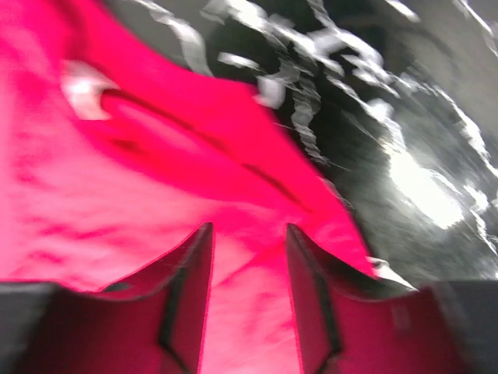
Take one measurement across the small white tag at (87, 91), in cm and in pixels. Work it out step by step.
True size ≈ 2.9 cm
Endpoints: (81, 118), (93, 69)
Size in the image = √((93 - 81)² + (118 - 69)²) = 50 px
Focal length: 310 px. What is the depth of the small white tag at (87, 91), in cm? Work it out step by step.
Depth = focal length · true size / size in the image = 310 · 2.9 / 50 = 18.0 cm
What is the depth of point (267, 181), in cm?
16.2
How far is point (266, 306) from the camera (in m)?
0.195
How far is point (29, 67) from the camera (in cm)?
17.4
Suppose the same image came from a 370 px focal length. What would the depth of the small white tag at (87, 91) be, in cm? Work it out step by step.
Depth = focal length · true size / size in the image = 370 · 2.9 / 50 = 21.5 cm
